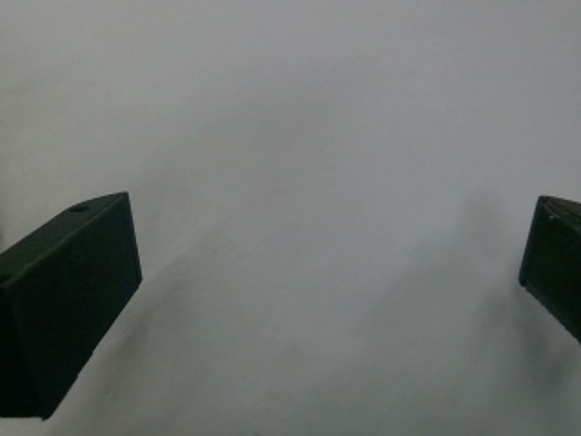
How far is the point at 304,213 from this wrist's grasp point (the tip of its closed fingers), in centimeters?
1.1

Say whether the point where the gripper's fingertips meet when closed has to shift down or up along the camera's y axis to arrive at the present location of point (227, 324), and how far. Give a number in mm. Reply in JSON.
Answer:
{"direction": "down", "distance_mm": 25}

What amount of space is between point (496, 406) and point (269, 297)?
0.199 feet

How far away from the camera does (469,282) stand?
0.103 m

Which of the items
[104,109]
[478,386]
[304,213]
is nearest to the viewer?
[478,386]

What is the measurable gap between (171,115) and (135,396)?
0.086m

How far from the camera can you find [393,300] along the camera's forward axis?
102 millimetres

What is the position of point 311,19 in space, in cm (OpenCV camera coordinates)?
(0.8, -7.6, 14.9)

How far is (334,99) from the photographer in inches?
5.24

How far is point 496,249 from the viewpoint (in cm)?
10.7

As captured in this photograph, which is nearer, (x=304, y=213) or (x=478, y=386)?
(x=478, y=386)

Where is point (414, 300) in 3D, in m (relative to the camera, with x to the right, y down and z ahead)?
(0.033, 0.022, 0.102)

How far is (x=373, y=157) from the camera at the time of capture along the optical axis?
0.122 m

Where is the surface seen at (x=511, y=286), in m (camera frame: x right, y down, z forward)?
(0.059, 0.018, 0.102)

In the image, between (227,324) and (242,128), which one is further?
(242,128)

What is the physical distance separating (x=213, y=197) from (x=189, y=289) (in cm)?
2.9

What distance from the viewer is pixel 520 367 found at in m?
0.093

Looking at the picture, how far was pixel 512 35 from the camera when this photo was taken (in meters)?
0.142

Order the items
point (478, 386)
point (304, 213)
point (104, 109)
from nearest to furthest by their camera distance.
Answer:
1. point (478, 386)
2. point (304, 213)
3. point (104, 109)

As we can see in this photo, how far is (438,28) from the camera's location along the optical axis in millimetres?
145

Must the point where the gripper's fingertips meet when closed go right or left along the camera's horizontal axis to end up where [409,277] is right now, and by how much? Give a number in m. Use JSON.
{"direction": "right", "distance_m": 0.018}

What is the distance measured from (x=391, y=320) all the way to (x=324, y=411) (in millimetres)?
27

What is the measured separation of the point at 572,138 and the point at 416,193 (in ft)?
0.182

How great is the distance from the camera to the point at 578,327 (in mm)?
61

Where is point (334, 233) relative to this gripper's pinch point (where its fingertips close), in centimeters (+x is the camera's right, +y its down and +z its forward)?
(-0.1, 0.2, 0.1)

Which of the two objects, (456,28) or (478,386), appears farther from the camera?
(456,28)

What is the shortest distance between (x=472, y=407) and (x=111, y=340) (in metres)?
0.091
